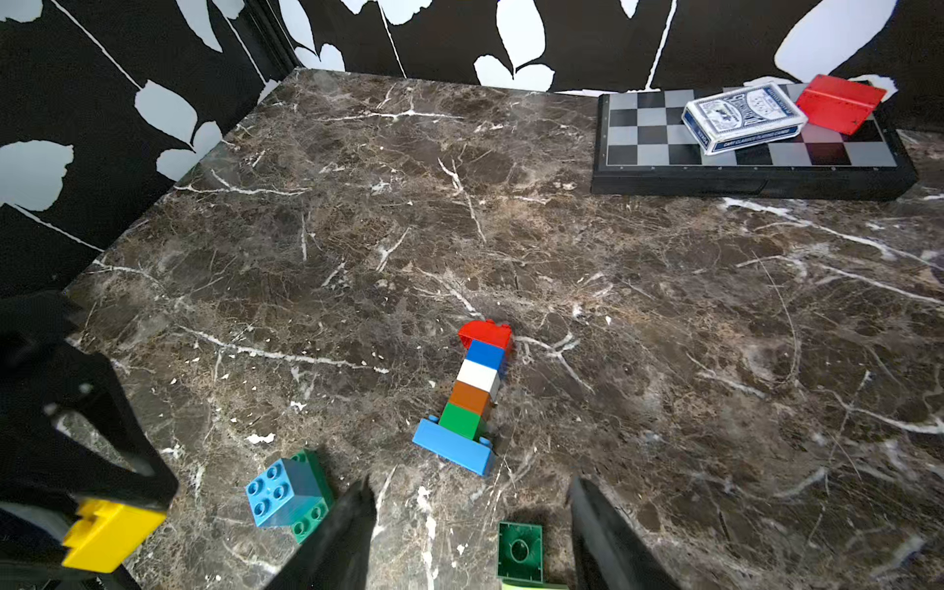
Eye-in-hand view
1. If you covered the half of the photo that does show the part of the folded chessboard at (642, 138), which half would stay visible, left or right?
left
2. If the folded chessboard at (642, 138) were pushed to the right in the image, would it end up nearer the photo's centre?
no
